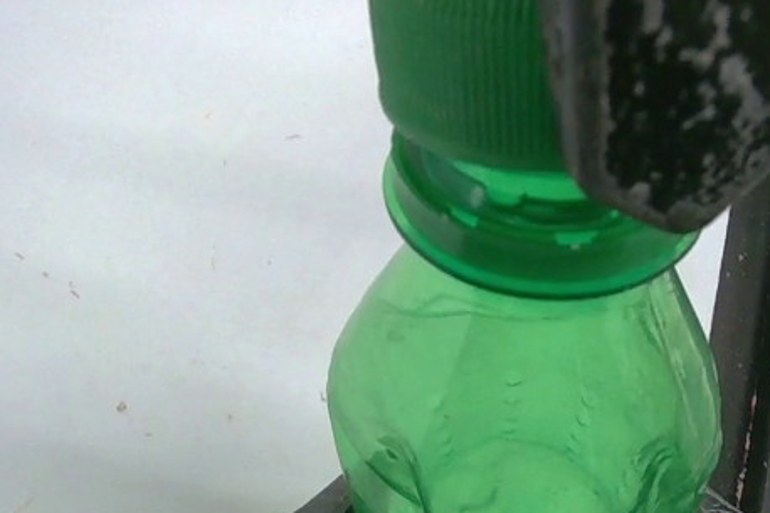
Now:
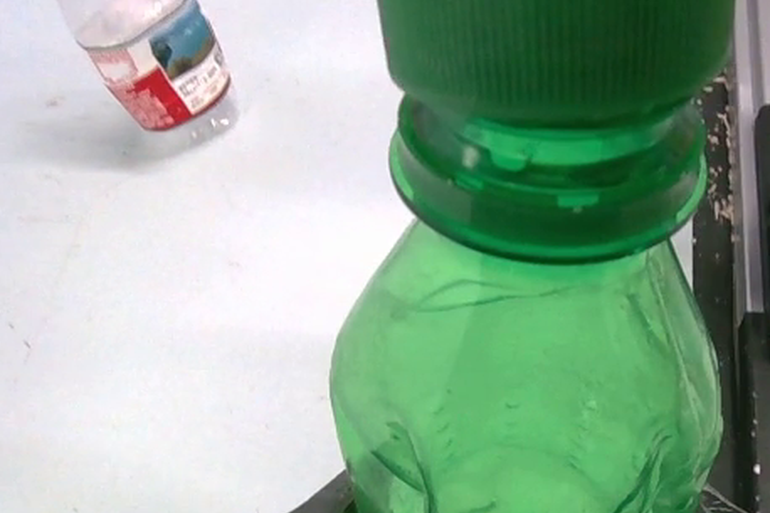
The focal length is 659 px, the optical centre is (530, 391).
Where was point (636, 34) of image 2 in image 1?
moved
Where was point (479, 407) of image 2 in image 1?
moved
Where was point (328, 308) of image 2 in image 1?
[301, 24]
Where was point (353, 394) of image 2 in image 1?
moved
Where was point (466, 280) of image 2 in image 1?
moved
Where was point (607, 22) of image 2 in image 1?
moved
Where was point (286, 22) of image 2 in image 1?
out of view
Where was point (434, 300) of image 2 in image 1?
moved
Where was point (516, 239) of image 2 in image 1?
moved
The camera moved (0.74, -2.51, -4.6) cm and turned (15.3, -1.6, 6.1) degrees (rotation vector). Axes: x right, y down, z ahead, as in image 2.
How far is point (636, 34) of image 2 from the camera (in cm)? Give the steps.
In image 1: it moved, so can't triangulate
Depth by eye ≈ 5.2 cm
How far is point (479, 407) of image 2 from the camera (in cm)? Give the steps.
In image 1: it moved, so can't triangulate
Depth by eye ≈ 8.3 cm
